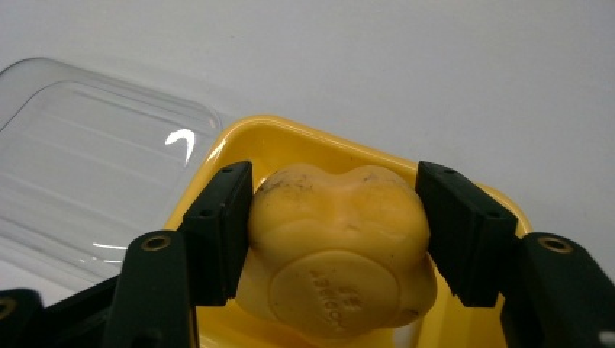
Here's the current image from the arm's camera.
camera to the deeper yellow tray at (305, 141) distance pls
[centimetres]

Approx. 13.4cm

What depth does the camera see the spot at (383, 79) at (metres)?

Approx. 0.191m

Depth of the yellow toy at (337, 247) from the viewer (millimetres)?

Approx. 77mm

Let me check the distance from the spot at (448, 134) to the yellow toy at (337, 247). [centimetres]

Approx. 12.8cm

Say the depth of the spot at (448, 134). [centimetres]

Approx. 17.5cm

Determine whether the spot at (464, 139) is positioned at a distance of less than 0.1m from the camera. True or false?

False

